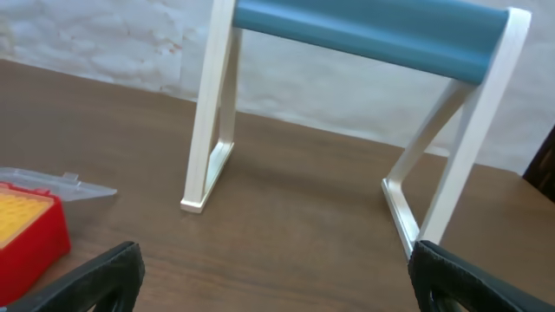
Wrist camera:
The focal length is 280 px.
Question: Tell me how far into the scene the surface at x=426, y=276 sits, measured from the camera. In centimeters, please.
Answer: 8.9 cm

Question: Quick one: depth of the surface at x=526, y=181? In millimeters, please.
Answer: 608 mm

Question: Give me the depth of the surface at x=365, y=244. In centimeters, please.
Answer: 35.1 cm

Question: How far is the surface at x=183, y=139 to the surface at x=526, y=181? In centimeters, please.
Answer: 71.5 cm

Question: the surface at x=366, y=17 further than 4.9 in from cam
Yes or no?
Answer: Yes

